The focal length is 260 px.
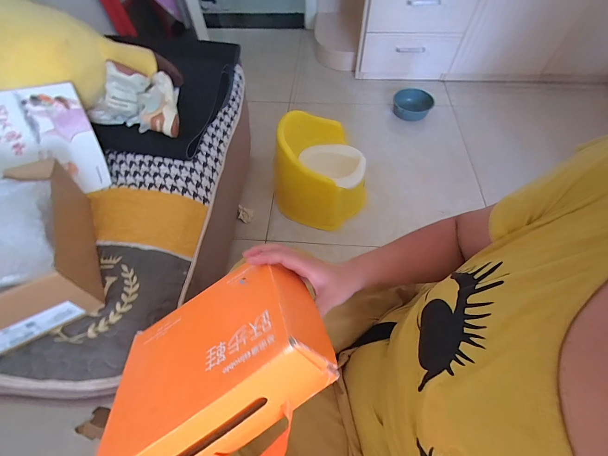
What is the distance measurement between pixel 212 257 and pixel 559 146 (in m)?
1.855

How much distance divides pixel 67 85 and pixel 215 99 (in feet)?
0.948

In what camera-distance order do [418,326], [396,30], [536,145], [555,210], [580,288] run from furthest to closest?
1. [536,145]
2. [396,30]
3. [418,326]
4. [555,210]
5. [580,288]

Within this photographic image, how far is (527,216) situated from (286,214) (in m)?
0.766

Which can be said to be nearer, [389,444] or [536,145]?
[389,444]

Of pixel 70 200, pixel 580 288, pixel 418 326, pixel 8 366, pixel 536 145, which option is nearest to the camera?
pixel 580 288

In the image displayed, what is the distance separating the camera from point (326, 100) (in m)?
1.360

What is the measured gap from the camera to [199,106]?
647 millimetres

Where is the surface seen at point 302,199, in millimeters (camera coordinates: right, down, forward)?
(-4, -94, 869)

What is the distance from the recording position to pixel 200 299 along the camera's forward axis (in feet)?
1.116

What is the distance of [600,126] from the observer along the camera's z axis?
1424 millimetres

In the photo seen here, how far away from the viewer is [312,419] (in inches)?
14.16

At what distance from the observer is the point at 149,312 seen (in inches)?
16.38

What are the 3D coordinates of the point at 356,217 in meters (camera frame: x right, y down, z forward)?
(0.183, -0.038, 0.925)

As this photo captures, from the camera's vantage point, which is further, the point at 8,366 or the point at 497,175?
the point at 497,175

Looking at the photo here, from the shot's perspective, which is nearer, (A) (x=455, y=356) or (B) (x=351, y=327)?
(A) (x=455, y=356)

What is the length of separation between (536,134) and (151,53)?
1830mm

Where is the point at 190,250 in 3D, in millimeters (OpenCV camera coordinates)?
(-219, 44, 512)

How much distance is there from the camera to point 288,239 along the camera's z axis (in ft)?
3.105

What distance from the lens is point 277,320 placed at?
9.54 inches

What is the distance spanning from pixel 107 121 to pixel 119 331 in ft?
1.617

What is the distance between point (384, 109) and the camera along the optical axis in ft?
4.436

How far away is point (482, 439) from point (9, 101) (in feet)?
2.827
